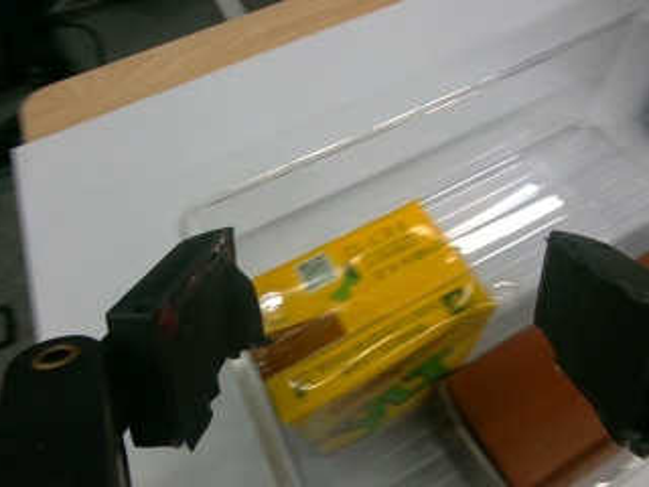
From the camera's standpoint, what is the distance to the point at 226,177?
296 mm

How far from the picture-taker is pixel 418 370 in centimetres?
13.2

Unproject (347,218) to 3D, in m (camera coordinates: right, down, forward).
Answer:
(0.015, -0.015, 0.267)

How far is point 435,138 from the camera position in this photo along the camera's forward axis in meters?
0.29

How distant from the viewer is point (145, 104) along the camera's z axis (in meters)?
0.34

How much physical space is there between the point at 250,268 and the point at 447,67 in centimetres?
21.0

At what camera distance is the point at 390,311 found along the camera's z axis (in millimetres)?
116

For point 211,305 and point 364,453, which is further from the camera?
point 364,453

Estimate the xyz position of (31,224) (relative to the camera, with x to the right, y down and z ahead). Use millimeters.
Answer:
(-190, -13, 296)

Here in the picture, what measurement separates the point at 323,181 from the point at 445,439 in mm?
166

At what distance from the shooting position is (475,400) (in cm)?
15.2

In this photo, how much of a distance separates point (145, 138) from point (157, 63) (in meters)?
0.12

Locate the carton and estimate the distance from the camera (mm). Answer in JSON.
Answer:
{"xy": [366, 325], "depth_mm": 115}

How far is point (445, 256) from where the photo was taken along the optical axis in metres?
0.12

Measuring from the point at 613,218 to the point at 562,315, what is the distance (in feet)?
0.66

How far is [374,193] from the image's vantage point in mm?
275

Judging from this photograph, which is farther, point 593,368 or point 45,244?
point 45,244

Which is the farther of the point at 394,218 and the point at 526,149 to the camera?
the point at 526,149
